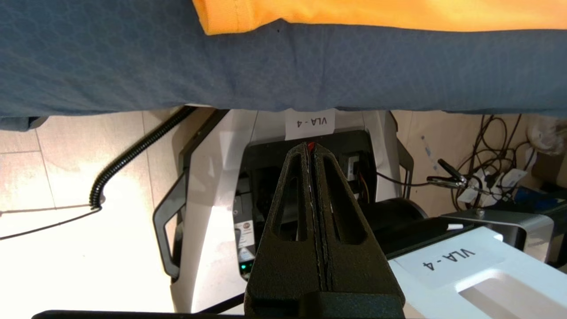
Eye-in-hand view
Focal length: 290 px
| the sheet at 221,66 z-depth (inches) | 6.7 |
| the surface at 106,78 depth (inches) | 6.0 |
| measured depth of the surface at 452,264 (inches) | 11.4 |
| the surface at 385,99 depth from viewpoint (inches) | 9.6 |
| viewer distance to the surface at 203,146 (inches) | 19.3 |
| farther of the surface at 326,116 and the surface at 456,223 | surface at 326,116 |
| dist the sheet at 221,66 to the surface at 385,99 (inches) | 5.6 |
